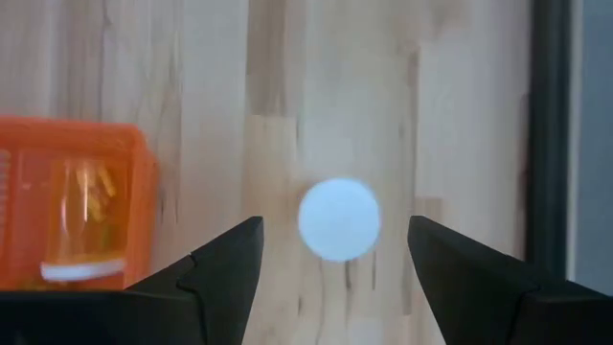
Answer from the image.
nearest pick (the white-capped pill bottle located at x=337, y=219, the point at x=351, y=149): white-capped pill bottle located at x=337, y=219
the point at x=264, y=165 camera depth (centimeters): 22.7
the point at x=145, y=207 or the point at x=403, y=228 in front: point at x=145, y=207
